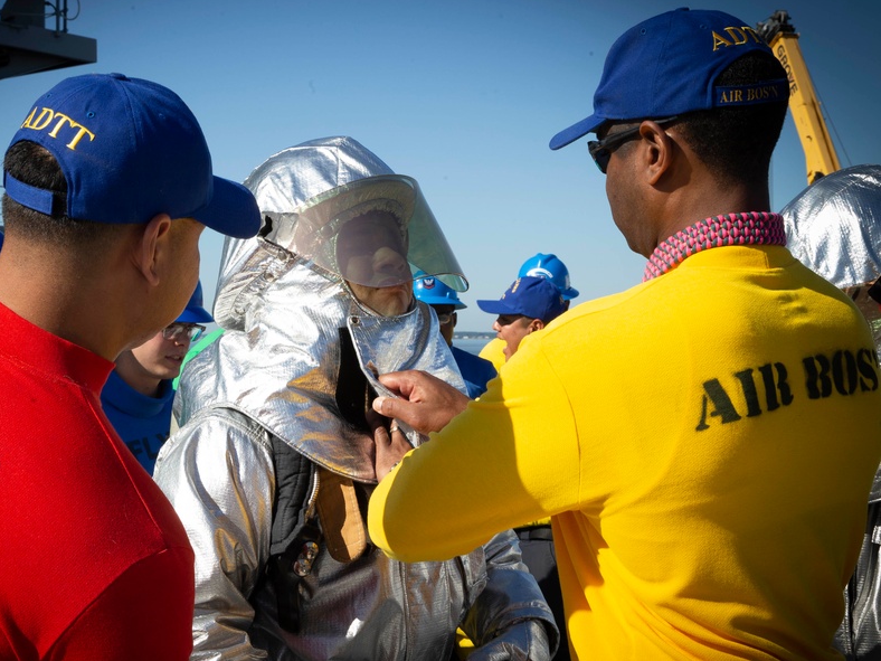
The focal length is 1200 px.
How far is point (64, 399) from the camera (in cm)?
110.3
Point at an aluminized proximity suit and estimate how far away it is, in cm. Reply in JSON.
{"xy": [236, 491], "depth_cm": 148.1}
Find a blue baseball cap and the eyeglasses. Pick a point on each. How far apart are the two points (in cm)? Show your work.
Blue baseball cap: at (129, 157), depth ≈ 118.6 cm
Eyeglasses: at (617, 140), depth ≈ 137.5 cm
Difference across the image ≈ 53.0 cm
Depth difference = 137.5 - 118.6 = 18.9 cm
Total distance = √(difference across the image² + depth difference²) = √(53.0² + 18.9²) = 56.3 cm
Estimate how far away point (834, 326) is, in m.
1.30
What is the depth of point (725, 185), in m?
1.32
